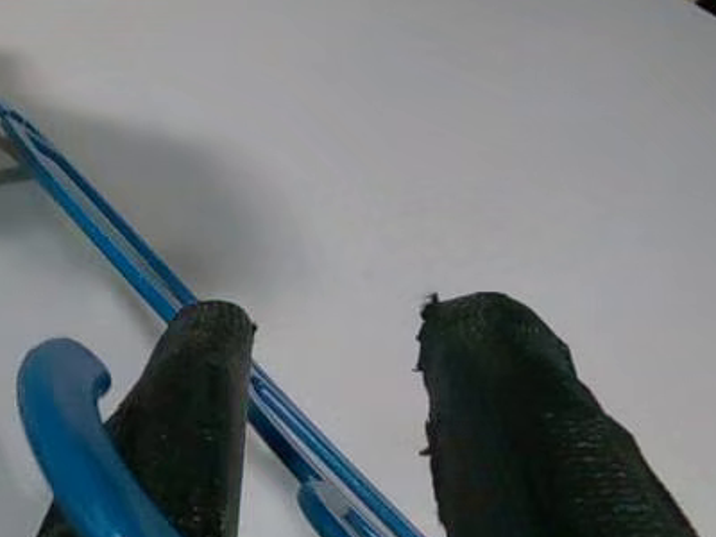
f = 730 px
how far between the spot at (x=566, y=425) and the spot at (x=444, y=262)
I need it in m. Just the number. 0.222
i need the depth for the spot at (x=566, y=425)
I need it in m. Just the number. 0.070
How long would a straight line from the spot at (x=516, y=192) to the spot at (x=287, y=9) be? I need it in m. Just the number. 0.167
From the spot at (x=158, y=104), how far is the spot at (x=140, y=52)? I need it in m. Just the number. 0.040
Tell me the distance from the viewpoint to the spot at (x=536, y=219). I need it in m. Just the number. 0.338
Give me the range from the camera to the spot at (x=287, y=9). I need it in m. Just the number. 0.405
